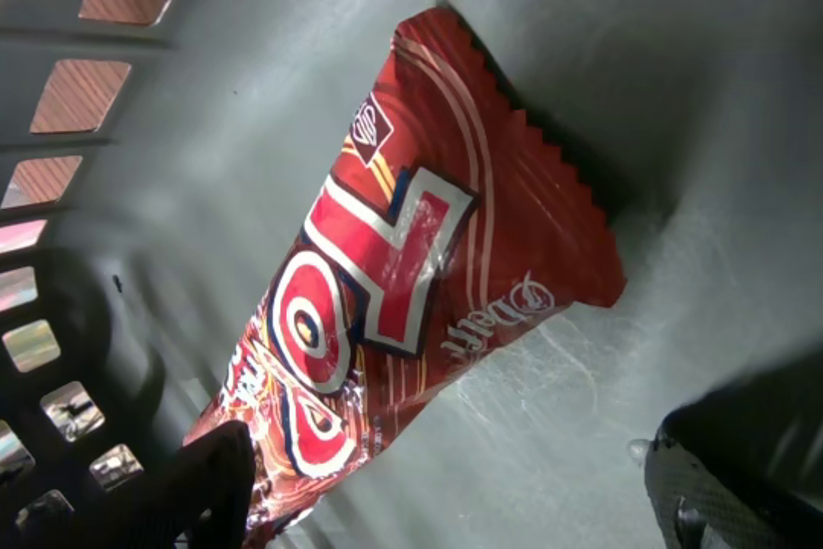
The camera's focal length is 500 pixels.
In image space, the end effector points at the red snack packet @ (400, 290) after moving up.
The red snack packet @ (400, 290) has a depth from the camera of 3.1 inches.
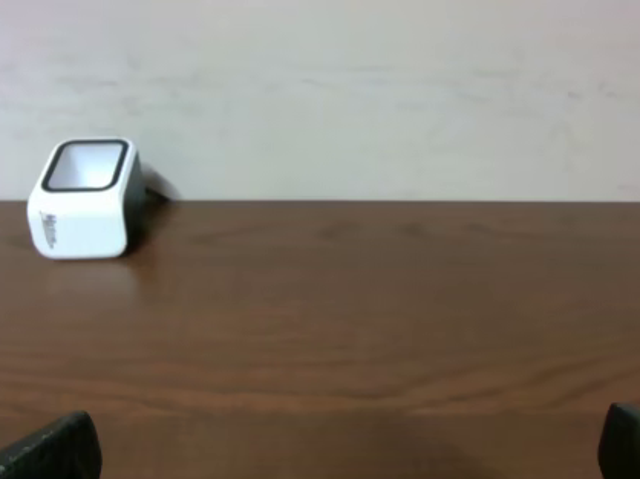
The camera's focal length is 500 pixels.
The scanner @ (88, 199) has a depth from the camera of 17.9 inches.
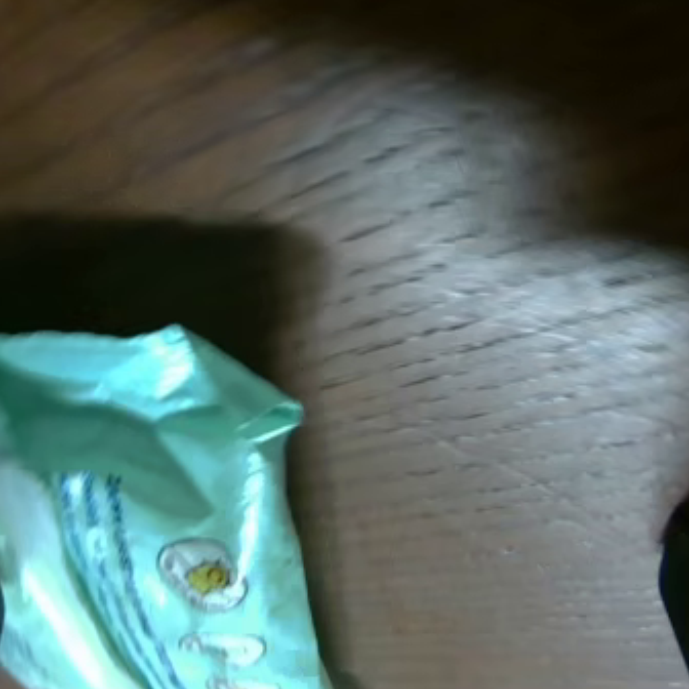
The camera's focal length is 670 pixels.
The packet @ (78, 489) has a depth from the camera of 3.7 inches.
